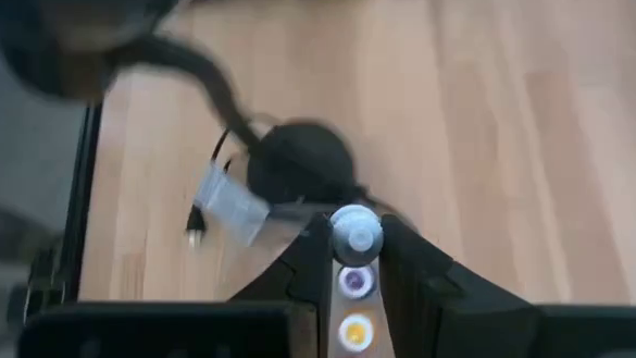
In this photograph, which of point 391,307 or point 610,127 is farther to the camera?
point 610,127

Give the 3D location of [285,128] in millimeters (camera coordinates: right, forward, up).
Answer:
(-38, 406, 57)

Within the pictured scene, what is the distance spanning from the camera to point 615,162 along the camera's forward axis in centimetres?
36.8

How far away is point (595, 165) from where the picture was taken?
371 millimetres

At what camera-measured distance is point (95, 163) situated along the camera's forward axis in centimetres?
49.2

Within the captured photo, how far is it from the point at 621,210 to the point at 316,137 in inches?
12.58

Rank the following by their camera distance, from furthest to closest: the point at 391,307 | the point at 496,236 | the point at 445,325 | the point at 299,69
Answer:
1. the point at 299,69
2. the point at 496,236
3. the point at 391,307
4. the point at 445,325

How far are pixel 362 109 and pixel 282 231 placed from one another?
0.583 ft

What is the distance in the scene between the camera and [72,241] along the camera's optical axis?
46.2cm

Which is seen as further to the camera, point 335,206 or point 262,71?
point 262,71

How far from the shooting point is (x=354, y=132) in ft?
1.414

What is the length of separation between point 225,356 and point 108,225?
50.3 centimetres

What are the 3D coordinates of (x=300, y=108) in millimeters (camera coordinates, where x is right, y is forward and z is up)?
(-22, 454, 91)

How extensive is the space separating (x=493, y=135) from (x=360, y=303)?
23.8 centimetres

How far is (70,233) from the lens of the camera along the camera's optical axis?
46.6cm

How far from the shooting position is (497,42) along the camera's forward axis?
16.86 inches

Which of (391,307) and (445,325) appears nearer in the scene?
(445,325)

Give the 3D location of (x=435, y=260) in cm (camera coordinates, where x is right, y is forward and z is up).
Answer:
(2.5, 7.6, -1.7)

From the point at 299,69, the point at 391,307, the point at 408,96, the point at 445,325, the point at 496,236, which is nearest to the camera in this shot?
the point at 445,325

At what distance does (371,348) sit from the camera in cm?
36.4

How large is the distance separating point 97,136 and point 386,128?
41.4 cm

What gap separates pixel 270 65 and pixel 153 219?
0.253 meters

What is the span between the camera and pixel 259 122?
45.9 centimetres
